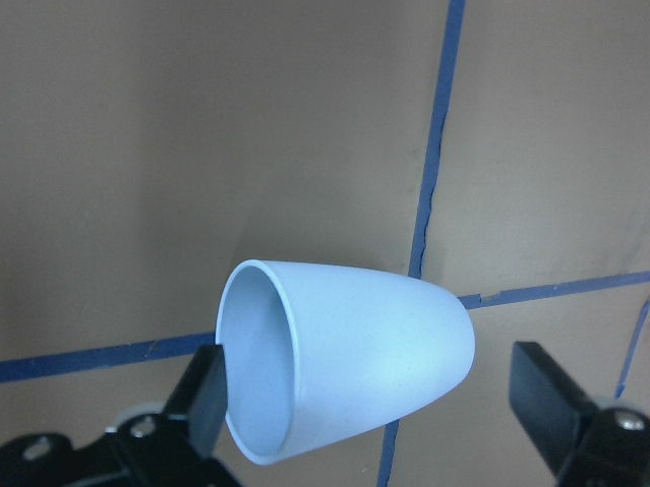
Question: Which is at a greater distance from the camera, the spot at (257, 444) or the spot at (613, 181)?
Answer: The spot at (613, 181).

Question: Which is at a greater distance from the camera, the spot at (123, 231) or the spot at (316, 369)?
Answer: The spot at (123, 231).

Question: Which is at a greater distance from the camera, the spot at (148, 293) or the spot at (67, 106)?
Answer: The spot at (148, 293).

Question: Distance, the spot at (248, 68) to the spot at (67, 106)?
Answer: 0.071 metres.

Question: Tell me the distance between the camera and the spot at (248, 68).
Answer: 0.199 metres.

